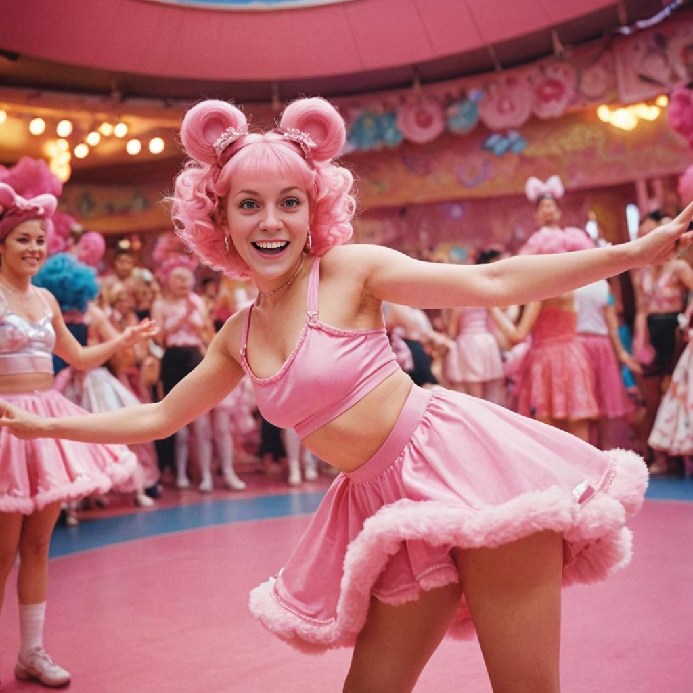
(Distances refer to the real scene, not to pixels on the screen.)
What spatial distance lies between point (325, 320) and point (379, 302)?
0.49ft

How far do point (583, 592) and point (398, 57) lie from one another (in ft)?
20.7

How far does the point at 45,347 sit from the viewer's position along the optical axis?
3070 mm

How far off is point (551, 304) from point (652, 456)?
1.75 meters

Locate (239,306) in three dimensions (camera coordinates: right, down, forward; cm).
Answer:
(-96, -35, 734)

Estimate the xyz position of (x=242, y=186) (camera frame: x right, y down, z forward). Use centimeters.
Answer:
(-22, -34, 173)

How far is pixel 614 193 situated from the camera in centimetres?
1021

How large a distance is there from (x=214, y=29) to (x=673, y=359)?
537cm

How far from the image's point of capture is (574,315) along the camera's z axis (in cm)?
590

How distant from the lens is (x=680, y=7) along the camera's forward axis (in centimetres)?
778

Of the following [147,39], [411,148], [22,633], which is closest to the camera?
[22,633]

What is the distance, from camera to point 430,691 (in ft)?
8.23

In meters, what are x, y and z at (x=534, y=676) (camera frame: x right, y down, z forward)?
(0.34, 0.60, 1.49)

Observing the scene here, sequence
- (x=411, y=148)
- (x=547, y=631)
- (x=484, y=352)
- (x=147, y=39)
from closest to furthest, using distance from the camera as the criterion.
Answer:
(x=547, y=631), (x=484, y=352), (x=147, y=39), (x=411, y=148)

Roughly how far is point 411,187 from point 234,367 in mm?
8685

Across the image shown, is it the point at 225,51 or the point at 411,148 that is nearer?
the point at 225,51

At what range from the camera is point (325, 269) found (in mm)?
1792

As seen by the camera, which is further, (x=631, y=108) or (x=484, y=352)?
(x=631, y=108)

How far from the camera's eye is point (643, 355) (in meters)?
6.48

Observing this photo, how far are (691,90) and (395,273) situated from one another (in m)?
4.62

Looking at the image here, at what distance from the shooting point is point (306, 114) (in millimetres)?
1775

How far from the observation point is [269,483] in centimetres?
696

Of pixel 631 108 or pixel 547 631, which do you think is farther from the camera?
pixel 631 108
